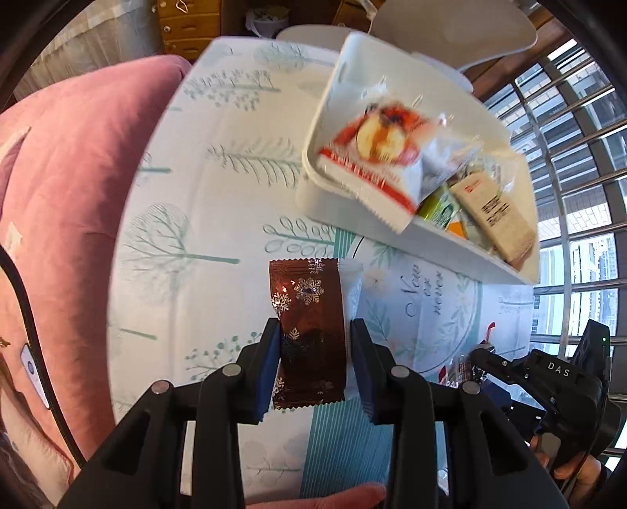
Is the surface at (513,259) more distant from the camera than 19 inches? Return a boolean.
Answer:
false
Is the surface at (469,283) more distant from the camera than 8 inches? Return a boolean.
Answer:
true
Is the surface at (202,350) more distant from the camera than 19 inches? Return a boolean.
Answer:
false
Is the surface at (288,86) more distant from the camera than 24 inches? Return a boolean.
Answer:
false
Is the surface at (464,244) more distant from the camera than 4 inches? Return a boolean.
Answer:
true
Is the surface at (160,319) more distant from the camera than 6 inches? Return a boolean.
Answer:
true
